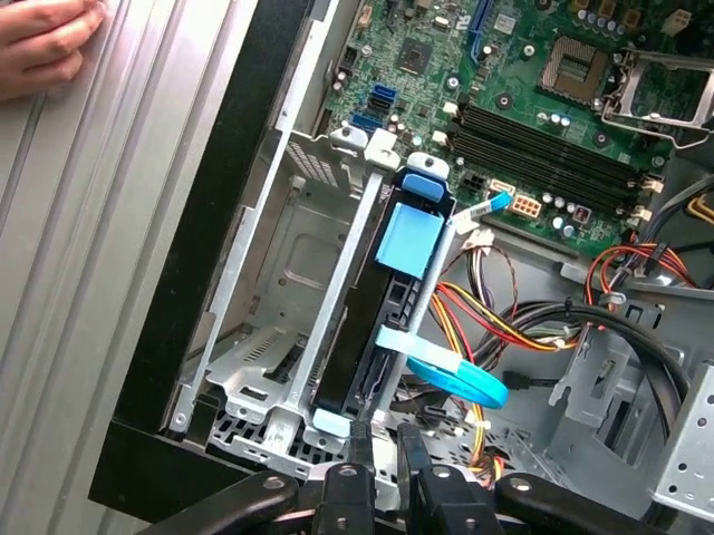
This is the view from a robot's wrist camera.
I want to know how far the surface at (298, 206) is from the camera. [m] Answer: Around 0.338 m
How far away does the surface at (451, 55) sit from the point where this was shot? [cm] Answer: Around 31.8 cm
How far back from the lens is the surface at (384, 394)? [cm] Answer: Around 19.7 cm
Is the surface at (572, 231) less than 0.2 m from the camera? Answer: No
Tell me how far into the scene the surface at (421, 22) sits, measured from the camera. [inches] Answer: Around 12.5 in
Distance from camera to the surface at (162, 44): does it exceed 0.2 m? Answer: Yes
